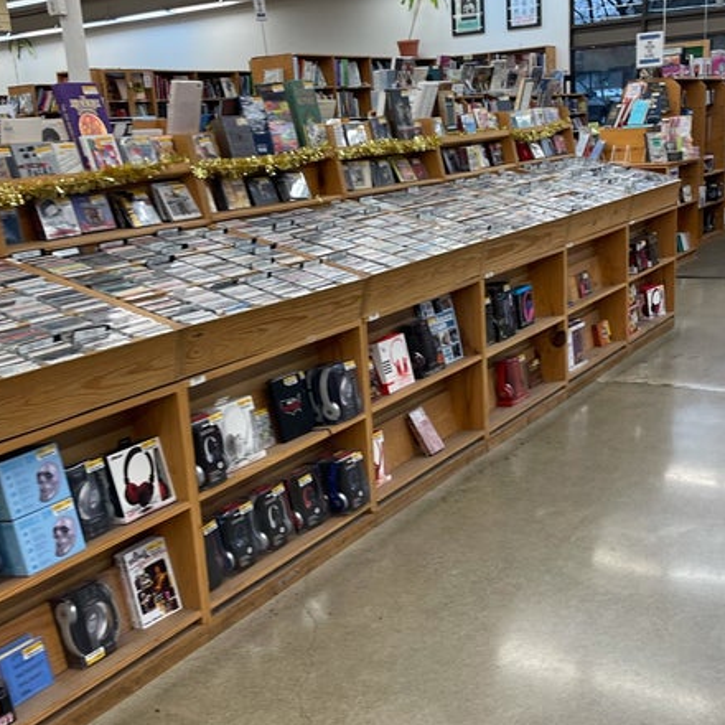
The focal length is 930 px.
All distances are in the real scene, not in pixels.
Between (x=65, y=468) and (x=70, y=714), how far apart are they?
0.75 m

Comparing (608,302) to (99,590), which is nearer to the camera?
(99,590)

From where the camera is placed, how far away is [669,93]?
34.5 feet

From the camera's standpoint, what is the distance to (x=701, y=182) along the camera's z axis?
10.9 metres

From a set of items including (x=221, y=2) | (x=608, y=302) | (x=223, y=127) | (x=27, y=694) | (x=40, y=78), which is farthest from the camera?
(x=40, y=78)

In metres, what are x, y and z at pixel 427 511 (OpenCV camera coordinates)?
(0.31, 0.70, 4.35)

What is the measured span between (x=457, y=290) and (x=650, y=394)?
175 centimetres

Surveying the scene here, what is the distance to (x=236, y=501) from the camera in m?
3.61

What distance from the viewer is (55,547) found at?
2.77m

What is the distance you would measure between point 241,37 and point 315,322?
15529mm

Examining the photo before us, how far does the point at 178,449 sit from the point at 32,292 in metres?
0.72

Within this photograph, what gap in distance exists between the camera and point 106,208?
376 centimetres

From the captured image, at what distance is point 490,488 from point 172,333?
212 centimetres

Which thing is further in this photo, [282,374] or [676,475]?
[676,475]

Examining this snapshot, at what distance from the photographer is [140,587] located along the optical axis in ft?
10.4

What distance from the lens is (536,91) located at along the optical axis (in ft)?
32.1

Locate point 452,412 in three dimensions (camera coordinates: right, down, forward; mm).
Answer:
(496, 279, 5126)

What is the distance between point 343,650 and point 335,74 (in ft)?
34.3

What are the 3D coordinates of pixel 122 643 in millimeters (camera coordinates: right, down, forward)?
(-805, 944, 3082)

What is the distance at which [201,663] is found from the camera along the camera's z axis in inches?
125

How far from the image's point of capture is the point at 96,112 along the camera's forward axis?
3920 mm

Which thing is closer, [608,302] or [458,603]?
[458,603]

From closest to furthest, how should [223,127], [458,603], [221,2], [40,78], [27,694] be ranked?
1. [27,694]
2. [458,603]
3. [223,127]
4. [221,2]
5. [40,78]
